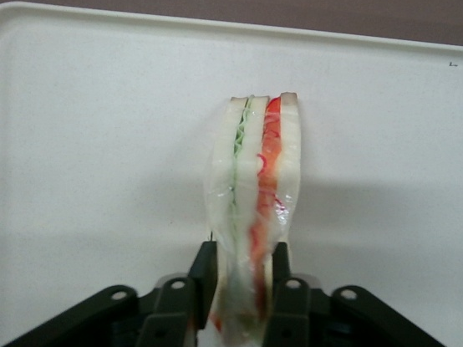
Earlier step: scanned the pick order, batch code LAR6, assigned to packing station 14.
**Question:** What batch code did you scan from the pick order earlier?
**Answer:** Batch code LAR6

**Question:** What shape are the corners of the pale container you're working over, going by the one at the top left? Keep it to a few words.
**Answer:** Rounded

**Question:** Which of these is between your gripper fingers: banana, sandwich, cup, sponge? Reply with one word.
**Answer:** Sandwich

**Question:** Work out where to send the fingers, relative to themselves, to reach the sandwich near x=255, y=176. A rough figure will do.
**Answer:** 0 in to the right, 2 in up and 0 in back in the gripper frame.

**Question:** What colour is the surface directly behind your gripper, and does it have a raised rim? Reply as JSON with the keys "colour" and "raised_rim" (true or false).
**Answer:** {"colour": "white", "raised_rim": true}

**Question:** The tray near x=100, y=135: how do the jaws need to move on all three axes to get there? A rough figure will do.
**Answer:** It needs 4 in to the left, 2 in up and 3 in forward.

